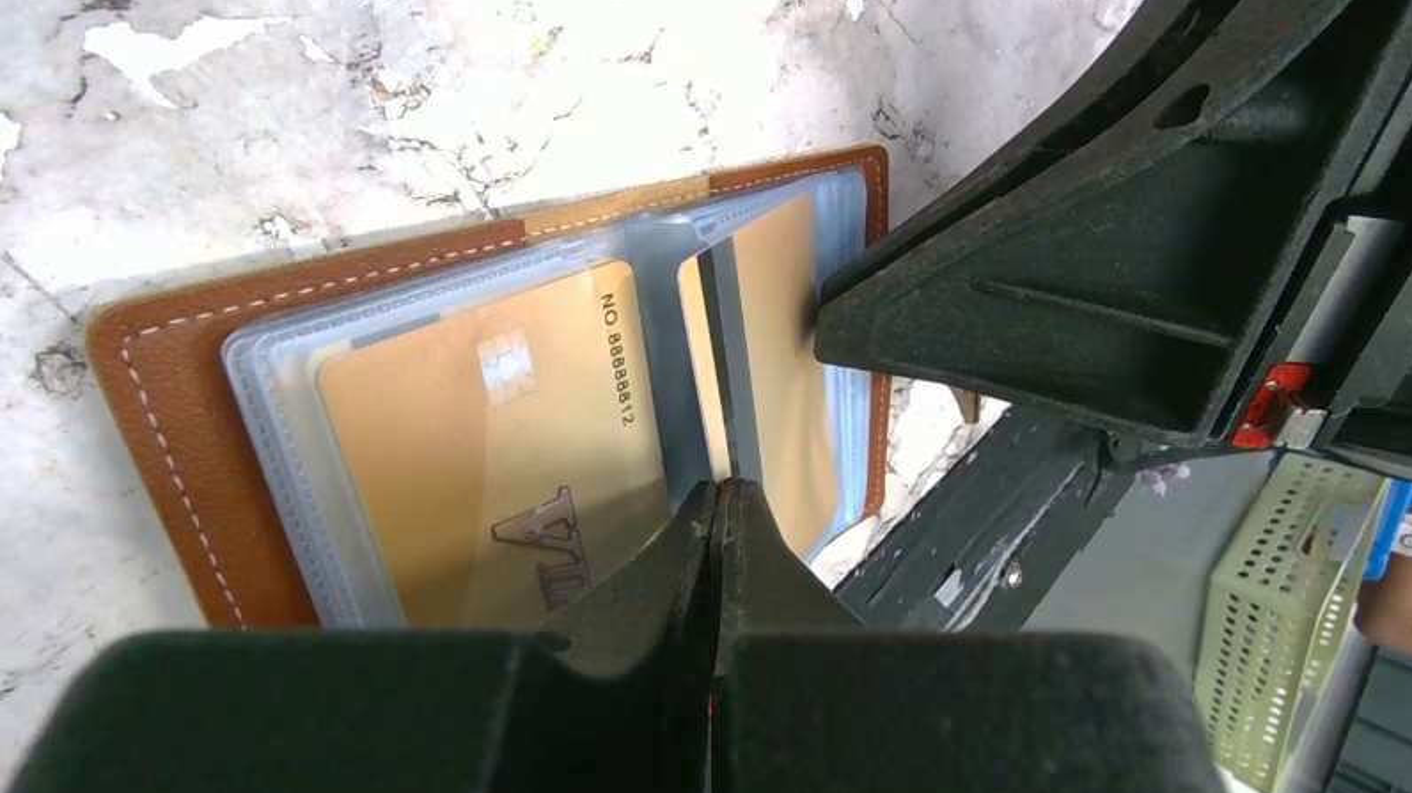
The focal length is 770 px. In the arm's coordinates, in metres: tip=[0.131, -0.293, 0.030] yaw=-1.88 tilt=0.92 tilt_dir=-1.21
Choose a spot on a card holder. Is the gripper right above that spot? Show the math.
Card holder: at (158, 336)
Where the gripper would land: (651, 462)
Error right in the picture ≈ -0.078 m
Error up in the picture ≈ 0.044 m
Picture right, in the arm's axes = (cos(yaw), sin(yaw)) = (cos(-1.88), sin(-1.88)) = (-0.304, -0.953)
Picture up, in the arm's axes = (-sin(yaw), cos(yaw)) = (0.953, -0.304)
Move = error right × picture right + error up × picture up = -0.078 × (-0.304, -0.953) + 0.044 × (0.953, -0.304) = (0.066, 0.061) m
Target = tip + move = (0.131, -0.293) + (0.066, 0.061) = (0.197, -0.232) m
Distance to move = √(0.066² + 0.061²) = 0.090 m
Lined up (within 0.02 m)? 0.090 ≥ 0.02, so no
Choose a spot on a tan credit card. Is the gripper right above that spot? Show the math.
Tan credit card: at (488, 407)
Where the gripper would land: (651, 462)
Error right in the picture ≈ -0.041 m
Error up in the picture ≈ 0.028 m
Picture right, in the arm's axes = (cos(yaw), sin(yaw)) = (cos(-1.88), sin(-1.88)) = (-0.304, -0.953)
Picture up, in the arm's axes = (-sin(yaw), cos(yaw)) = (0.953, -0.304)
Move = error right × picture right + error up × picture up = -0.041 × (-0.304, -0.953) + 0.028 × (0.953, -0.304) = (0.039, 0.031) m
Target = tip + move = (0.131, -0.293) + (0.039, 0.031) = (0.170, -0.262) m
Distance to move = √(0.039² + 0.031²) = 0.050 m
Lined up (within 0.02 m)? 0.050 ≥ 0.02, so no
